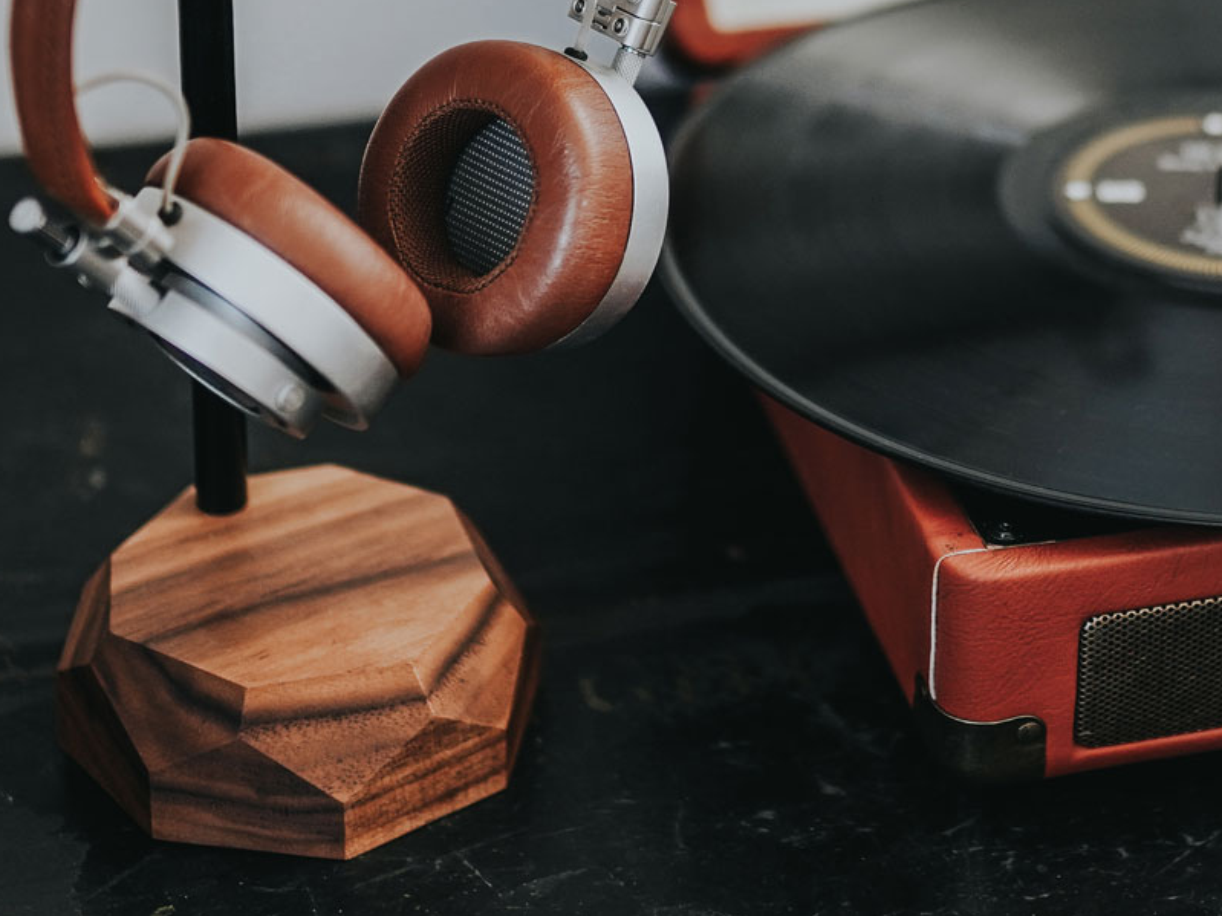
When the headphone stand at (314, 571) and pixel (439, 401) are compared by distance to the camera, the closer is the headphone stand at (314, 571).
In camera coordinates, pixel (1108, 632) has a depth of 727 millimeters.
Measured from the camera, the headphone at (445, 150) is 707 millimeters away.
